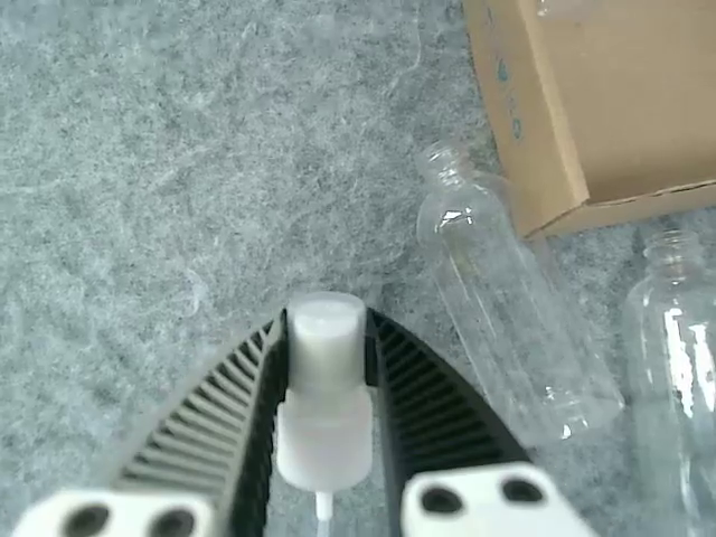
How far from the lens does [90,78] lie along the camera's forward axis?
23.4cm

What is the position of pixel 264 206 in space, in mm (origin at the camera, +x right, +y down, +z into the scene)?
(-40, -28, 217)

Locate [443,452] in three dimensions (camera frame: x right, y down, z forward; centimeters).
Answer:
(1.5, 3.1, 8.7)

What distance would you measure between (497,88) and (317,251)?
0.100 meters

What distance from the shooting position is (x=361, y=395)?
134mm

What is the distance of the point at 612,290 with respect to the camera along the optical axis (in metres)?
0.206

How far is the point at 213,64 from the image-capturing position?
0.234m

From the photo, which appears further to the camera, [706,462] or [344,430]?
[706,462]

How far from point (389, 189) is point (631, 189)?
103mm

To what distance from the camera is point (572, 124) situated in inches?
8.79

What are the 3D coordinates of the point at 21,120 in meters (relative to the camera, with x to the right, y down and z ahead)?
(-0.152, -0.069, 0.229)

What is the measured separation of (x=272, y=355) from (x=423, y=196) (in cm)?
12.3

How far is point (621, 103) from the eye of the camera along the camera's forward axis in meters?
0.225

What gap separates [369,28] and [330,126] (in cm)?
5.4

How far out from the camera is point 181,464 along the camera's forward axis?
83 millimetres

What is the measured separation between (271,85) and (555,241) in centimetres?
14.3

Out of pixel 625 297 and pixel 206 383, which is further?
pixel 625 297

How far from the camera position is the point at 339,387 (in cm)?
13.0

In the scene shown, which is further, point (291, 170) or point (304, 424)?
point (291, 170)

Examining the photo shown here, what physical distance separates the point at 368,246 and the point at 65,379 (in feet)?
0.435

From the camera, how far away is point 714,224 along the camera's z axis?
210mm
